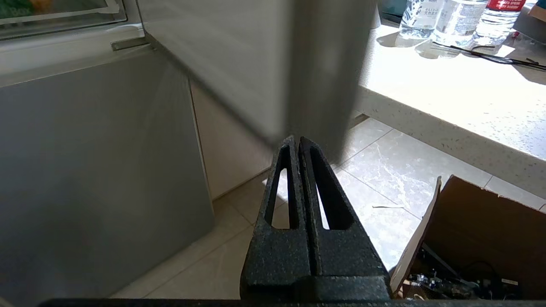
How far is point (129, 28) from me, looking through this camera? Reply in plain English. The depth is 60.3 centimetres.
